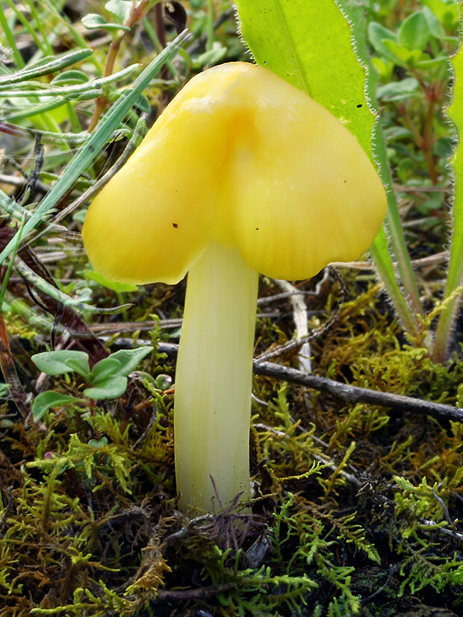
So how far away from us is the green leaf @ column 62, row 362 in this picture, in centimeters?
13.3 cm from the camera.
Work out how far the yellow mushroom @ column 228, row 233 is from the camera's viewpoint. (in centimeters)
Roughly 12.3 cm from the viewpoint.
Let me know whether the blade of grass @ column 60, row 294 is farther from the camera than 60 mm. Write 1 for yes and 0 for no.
1
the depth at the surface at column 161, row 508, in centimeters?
13.8 cm from the camera.
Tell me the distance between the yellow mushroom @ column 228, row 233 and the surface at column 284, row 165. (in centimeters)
Approximately 1.2 cm.
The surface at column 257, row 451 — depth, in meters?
Maybe 0.149 m.
